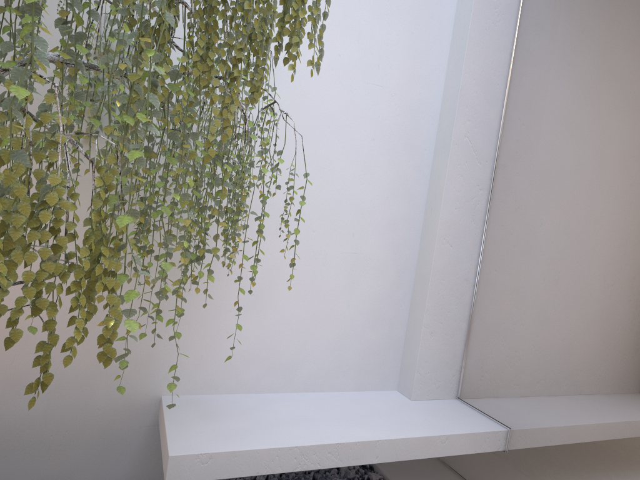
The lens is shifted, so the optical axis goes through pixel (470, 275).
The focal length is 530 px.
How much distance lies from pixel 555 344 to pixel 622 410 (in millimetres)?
457

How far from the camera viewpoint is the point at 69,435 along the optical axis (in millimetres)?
2195

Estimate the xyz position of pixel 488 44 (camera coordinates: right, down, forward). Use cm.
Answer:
(9, -124, 283)

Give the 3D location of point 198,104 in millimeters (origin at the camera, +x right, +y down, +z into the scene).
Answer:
(-724, -455, 1394)

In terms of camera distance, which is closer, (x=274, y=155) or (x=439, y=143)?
(x=274, y=155)

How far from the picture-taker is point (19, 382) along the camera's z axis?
2087mm

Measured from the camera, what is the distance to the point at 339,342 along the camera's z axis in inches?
109

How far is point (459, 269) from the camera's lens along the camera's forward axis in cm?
289

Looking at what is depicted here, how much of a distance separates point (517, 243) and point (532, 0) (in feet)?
4.31

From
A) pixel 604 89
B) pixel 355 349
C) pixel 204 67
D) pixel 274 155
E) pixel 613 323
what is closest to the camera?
pixel 204 67

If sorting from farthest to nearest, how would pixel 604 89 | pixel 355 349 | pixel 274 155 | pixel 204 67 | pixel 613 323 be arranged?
pixel 355 349, pixel 274 155, pixel 604 89, pixel 613 323, pixel 204 67

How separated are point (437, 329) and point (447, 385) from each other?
0.33 m

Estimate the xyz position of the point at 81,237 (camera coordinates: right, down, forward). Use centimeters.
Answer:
(-158, -16, 214)

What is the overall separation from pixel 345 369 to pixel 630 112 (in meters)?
1.86

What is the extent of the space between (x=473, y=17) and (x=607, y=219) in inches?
54.7

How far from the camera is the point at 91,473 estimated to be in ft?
7.39

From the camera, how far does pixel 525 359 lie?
2518 millimetres

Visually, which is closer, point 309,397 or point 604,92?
point 604,92

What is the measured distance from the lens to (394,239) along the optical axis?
287cm

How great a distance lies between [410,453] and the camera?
7.50 feet

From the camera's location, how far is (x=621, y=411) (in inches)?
79.2

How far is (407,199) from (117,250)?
188 centimetres

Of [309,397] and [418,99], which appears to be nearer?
[309,397]
